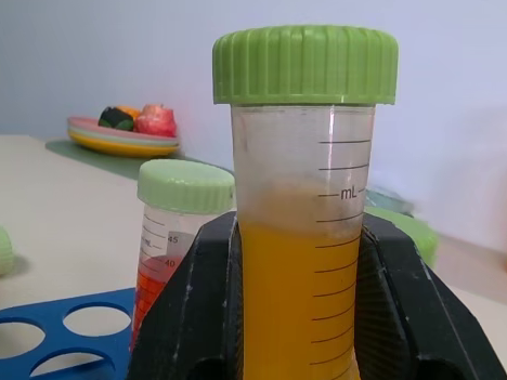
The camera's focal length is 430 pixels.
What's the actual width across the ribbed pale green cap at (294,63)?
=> 0.012 metres
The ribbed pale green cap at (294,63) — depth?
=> 0.067 metres
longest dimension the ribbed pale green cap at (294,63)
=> 0.032 metres
